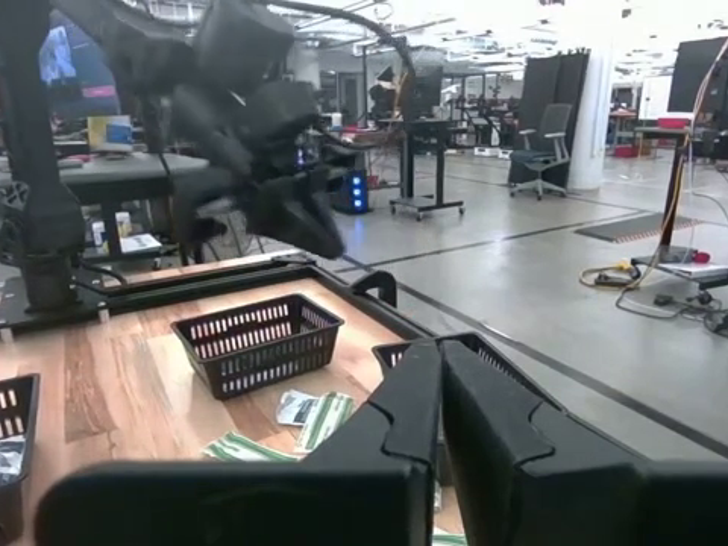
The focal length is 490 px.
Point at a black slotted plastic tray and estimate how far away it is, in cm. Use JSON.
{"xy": [237, 332], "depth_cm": 58.2}
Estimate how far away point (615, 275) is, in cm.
300.0
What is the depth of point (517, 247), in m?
3.613
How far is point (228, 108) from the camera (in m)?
0.406
